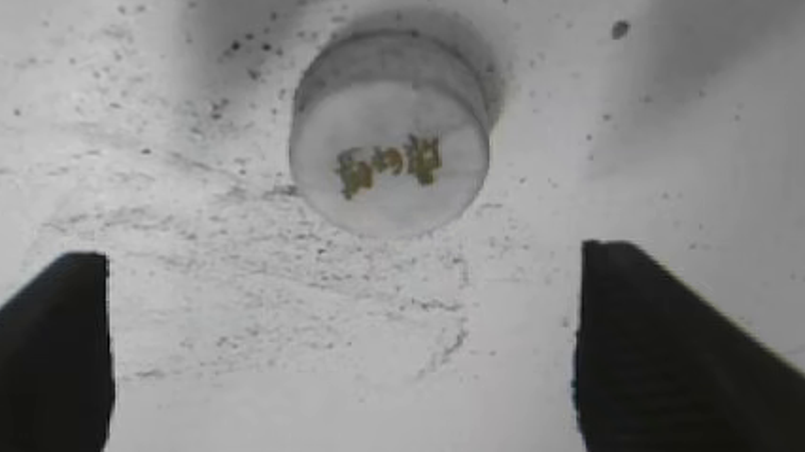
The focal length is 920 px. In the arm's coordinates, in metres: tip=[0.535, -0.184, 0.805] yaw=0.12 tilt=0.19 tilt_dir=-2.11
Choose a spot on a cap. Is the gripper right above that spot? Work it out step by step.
Cap: at (390, 131)
Where the gripper would land: (359, 229)
Error right in the image ≈ 0.004 m
Error up in the image ≈ 0.017 m
Image right, in the arm's axes = (cos(yaw), sin(yaw)) = (cos(0.12), sin(0.12)) = (0.993, 0.120)
Image up, in the arm's axes = (-sin(yaw), cos(yaw)) = (-0.120, 0.993)
Move = error right · image right + error up · image up = 0.004 · (0.993, 0.120) + 0.017 · (-0.120, 0.993) = (0.002, 0.017) m
New position = tip + move = (0.535, -0.184) + (0.002, 0.017) = (0.537, -0.167) m
Distance to move = √(0.002² + 0.017²) = 0.017 m
Lined up (within 0.02 m)? 0.017 < 0.02, so yes
